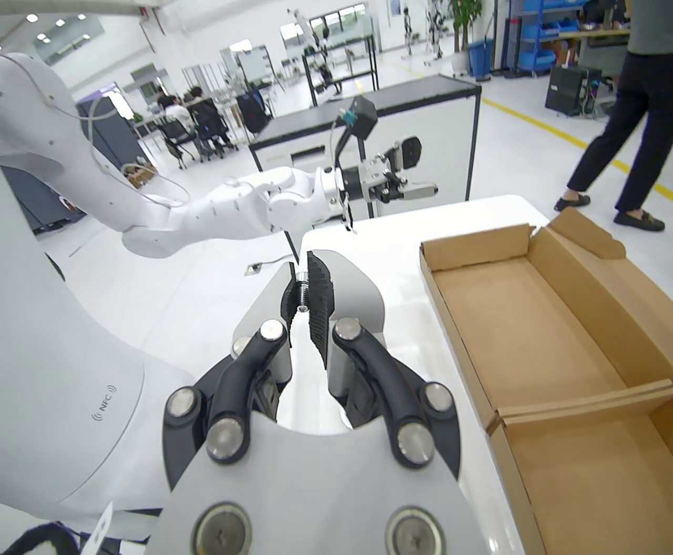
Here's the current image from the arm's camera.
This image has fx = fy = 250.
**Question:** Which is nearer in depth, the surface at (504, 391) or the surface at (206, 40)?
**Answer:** The surface at (504, 391)

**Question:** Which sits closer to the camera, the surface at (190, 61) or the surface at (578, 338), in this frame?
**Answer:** The surface at (578, 338)

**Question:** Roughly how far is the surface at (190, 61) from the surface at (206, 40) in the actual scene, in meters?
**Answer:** 0.57 metres

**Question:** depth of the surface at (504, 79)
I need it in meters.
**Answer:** 3.79 metres

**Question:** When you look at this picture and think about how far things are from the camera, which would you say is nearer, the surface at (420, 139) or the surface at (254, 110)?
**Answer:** The surface at (420, 139)

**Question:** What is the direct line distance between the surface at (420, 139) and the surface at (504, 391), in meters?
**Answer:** 0.76 metres

